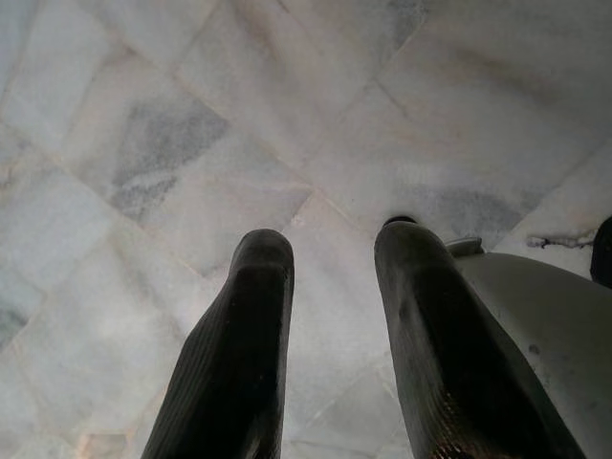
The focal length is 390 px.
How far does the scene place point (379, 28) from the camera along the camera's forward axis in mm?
603

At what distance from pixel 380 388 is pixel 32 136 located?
0.769 m

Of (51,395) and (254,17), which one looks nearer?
(254,17)

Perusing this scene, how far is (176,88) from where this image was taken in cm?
67.1

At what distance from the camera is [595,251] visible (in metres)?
0.566

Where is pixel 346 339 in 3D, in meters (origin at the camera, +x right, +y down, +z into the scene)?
(0.062, 0.183, 0.640)

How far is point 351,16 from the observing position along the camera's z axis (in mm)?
610

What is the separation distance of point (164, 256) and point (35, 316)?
0.974 ft

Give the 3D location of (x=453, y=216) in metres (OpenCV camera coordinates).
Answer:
(0.222, -0.018, 0.597)

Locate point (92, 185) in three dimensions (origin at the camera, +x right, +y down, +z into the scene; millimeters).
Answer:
(-385, -76, 692)

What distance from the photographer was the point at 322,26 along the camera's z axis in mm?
619

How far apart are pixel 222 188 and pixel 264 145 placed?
0.101 metres

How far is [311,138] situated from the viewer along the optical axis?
0.629 metres

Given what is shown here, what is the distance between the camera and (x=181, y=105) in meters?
0.666

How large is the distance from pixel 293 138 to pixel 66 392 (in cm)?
64.7

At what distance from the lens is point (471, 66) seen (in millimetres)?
585

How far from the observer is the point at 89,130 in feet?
2.285

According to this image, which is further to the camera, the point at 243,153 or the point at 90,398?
the point at 90,398

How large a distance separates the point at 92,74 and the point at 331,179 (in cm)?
47.5

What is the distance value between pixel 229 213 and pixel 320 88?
0.253 metres
